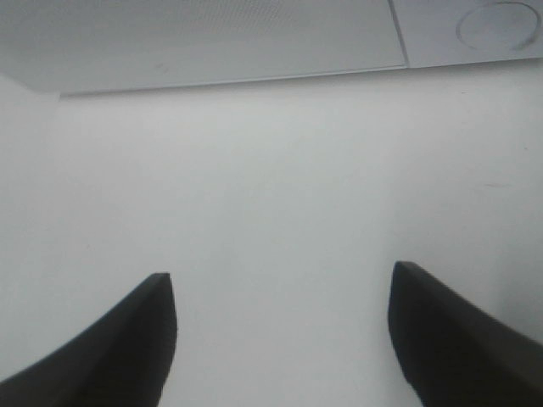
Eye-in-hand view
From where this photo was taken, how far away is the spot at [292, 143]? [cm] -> 29 centimetres
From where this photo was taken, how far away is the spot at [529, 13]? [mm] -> 188 millimetres
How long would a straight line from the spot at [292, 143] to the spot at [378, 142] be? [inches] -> 2 inches
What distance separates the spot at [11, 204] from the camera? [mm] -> 372 millimetres
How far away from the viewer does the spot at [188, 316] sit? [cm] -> 27 centimetres
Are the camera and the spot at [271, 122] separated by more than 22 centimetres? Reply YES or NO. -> YES
